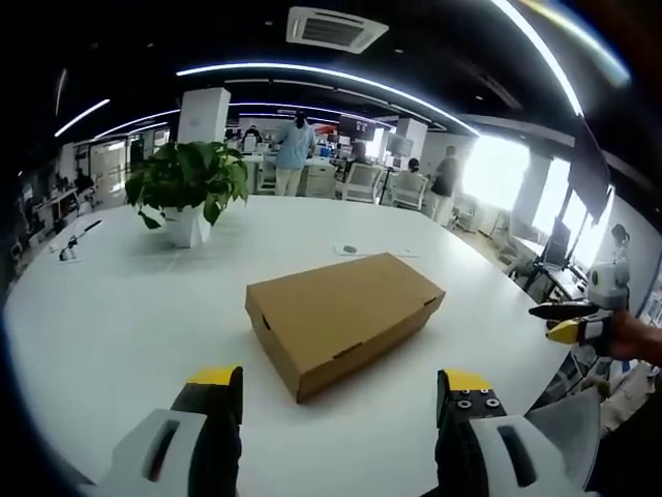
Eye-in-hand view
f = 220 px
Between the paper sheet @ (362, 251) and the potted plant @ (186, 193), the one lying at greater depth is the paper sheet.
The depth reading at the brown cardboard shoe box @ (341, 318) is 10.5 inches.
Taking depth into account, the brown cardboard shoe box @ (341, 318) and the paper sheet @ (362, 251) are 16.1 inches apart.
